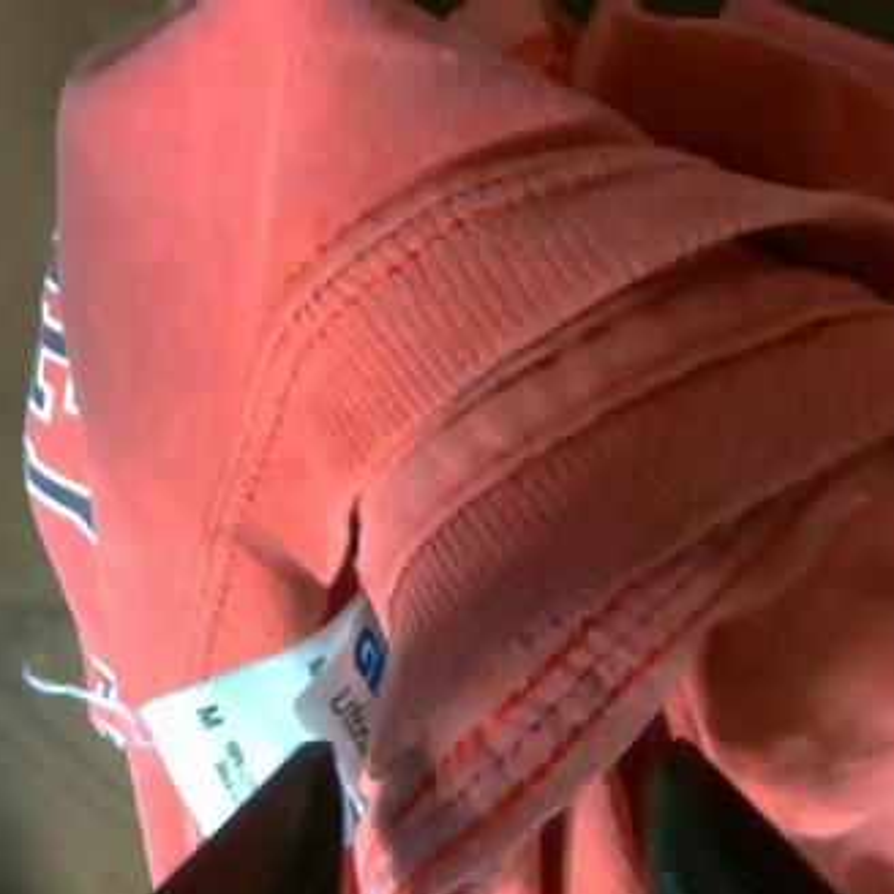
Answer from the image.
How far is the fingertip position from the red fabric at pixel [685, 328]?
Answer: Something like 5.4 cm.
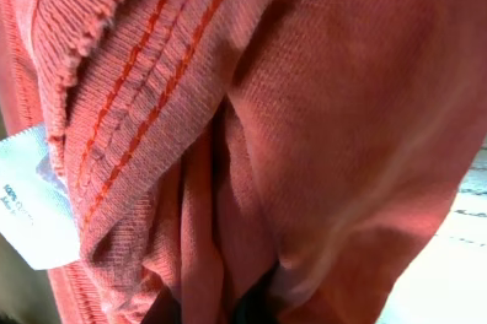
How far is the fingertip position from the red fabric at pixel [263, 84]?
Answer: Something like 5.4 cm.
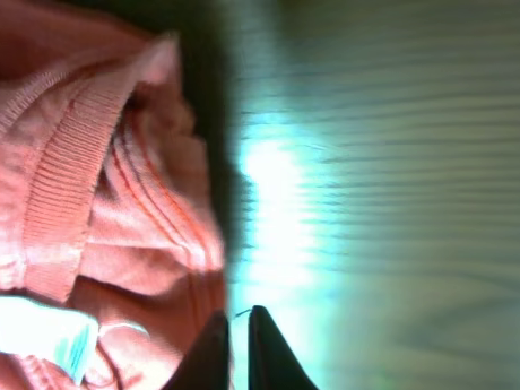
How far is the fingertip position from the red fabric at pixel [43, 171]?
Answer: Something like 6.2 cm.
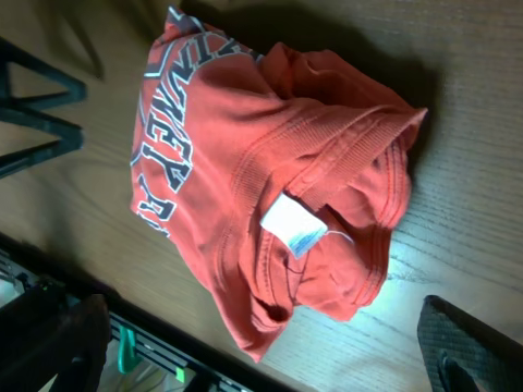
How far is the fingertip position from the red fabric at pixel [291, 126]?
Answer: Something like 11.6 cm.
